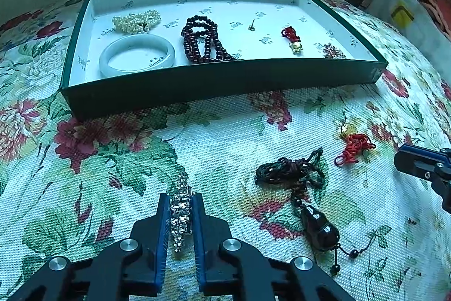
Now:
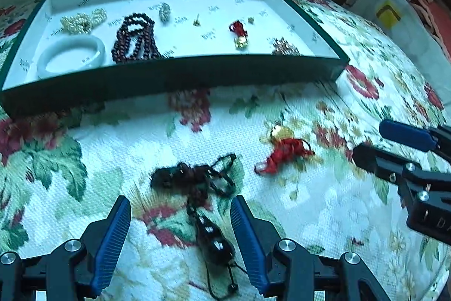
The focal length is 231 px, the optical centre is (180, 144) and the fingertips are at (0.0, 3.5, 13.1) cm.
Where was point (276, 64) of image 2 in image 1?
[331, 67]
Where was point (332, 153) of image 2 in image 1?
[385, 146]
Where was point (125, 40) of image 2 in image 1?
[192, 41]
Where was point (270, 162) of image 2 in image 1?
[348, 155]
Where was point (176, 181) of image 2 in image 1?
[280, 176]
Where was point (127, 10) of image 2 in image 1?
[179, 13]
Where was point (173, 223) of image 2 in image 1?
[281, 216]
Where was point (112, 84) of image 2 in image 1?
[193, 83]
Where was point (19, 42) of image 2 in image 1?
[76, 38]
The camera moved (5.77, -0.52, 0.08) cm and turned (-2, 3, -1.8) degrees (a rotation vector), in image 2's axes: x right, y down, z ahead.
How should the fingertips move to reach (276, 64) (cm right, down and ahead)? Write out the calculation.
In image 1: (331, 67)
Lens distortion: too large to triangulate
Estimated depth ≈ 17.4 cm
Right of the camera ≈ 8.0 cm
Down from the camera ≈ -6.7 cm
Offset = (right, down, depth) − fingertips = (8.0, -6.7, 17.4) − (0.0, 3.5, 13.1) = (8.0, -10.2, 4.3) cm
Between the fingers? no
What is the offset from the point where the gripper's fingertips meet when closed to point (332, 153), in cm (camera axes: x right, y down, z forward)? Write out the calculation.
In image 1: (385, 146)
Lens distortion: too large to triangulate
Estimated depth ≈ 16.3 cm
Right of the camera ≈ 12.7 cm
Down from the camera ≈ 0.7 cm
Offset = (right, down, depth) − fingertips = (12.7, 0.7, 16.3) − (0.0, 3.5, 13.1) = (12.7, -2.8, 3.2) cm
Between the fingers? no
